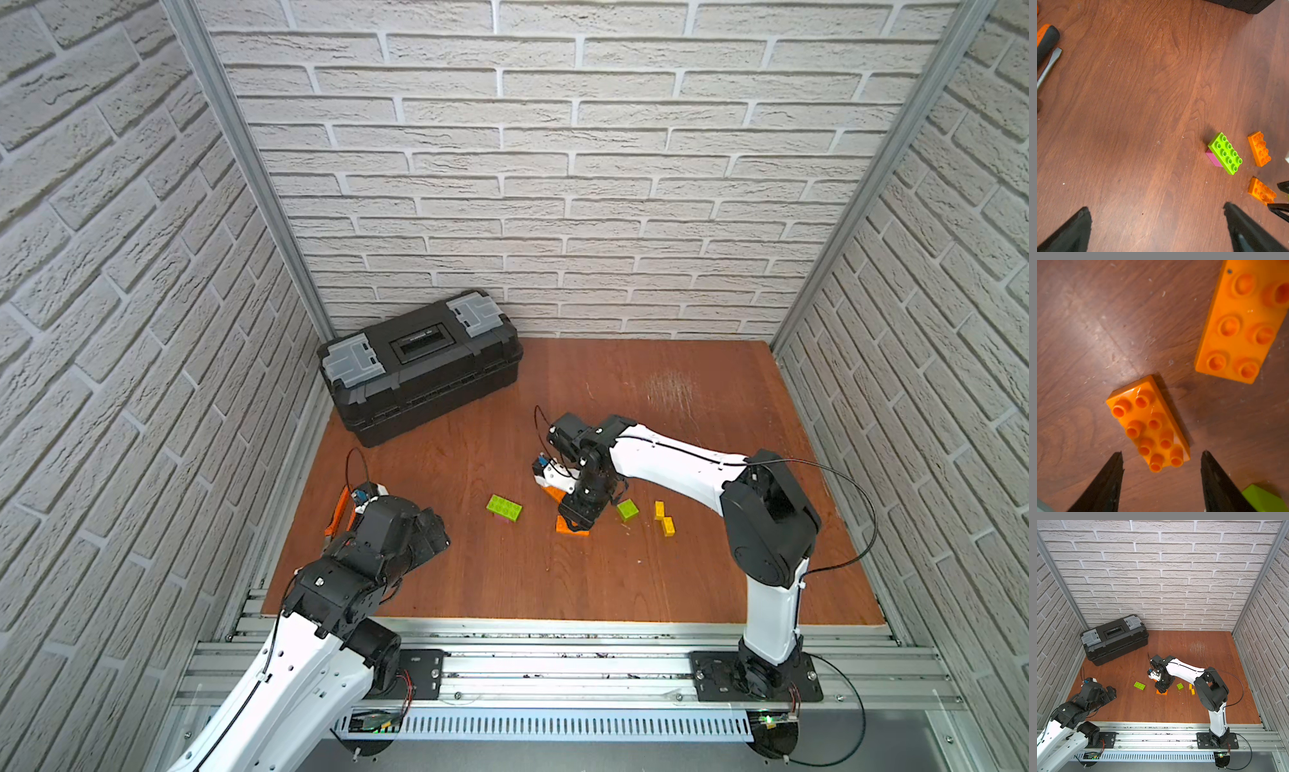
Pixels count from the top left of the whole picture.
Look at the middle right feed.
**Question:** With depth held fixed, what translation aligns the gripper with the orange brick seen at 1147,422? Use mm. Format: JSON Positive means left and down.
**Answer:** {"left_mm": 10, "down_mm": -23}

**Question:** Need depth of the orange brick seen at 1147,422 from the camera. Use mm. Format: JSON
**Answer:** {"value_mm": 91}

